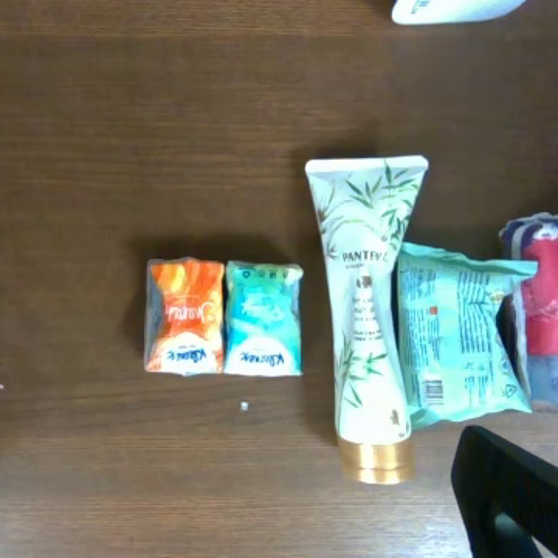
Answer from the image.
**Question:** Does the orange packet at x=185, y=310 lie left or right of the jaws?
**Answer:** left

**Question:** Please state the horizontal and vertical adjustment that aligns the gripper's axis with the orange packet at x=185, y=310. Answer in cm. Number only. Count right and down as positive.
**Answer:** [-1.6, 9.0]

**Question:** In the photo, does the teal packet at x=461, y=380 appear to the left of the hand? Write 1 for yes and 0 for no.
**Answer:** 0

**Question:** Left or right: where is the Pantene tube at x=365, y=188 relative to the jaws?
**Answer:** right

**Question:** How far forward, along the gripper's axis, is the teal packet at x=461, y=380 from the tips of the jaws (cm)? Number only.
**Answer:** 19.8

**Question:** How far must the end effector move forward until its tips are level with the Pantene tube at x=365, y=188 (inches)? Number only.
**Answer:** 9.6

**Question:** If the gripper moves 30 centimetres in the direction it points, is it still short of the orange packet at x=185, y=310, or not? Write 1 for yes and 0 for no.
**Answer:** 0

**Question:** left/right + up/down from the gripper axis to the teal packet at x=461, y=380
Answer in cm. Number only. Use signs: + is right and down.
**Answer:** [16.6, 13.3]

